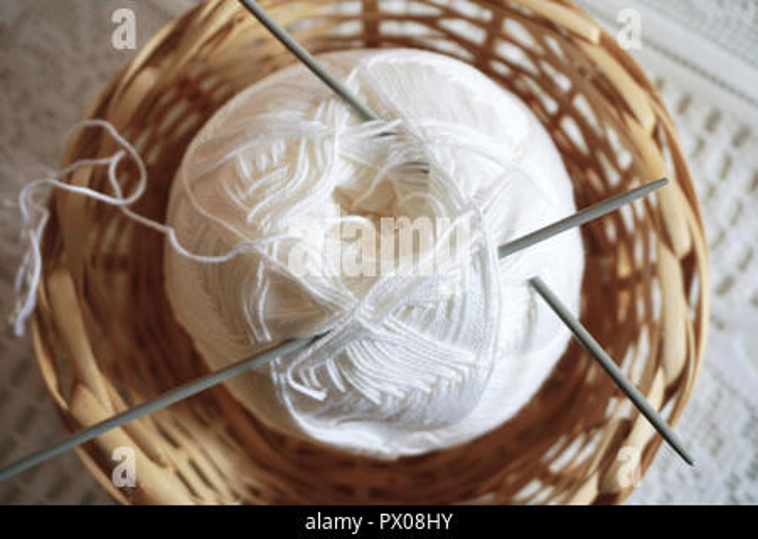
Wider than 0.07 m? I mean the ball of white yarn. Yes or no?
yes
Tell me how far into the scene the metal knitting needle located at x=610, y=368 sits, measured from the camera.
approximately 0.253 m
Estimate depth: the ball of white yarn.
approximately 0.257 m
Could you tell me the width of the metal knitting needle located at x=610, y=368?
approximately 0.003 m
